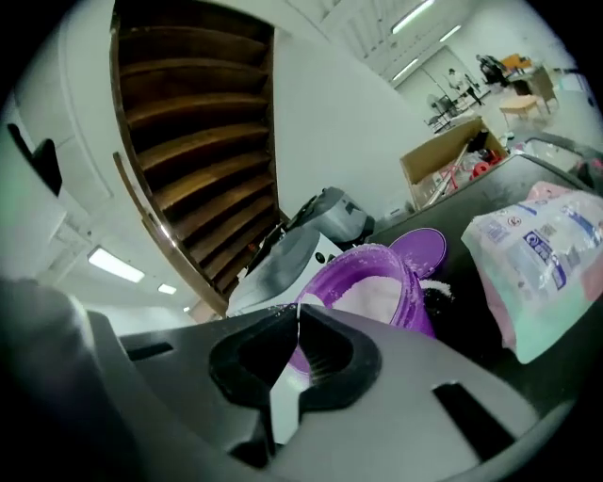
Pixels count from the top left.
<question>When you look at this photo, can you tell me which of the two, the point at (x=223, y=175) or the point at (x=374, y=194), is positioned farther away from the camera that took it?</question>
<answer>The point at (x=374, y=194)</answer>
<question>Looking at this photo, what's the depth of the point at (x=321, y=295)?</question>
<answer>0.22 meters</answer>
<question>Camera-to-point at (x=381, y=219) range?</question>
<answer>1.35 meters</answer>
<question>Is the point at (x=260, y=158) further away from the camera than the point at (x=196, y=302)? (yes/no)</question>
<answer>No</answer>
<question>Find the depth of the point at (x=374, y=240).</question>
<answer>0.48 meters</answer>
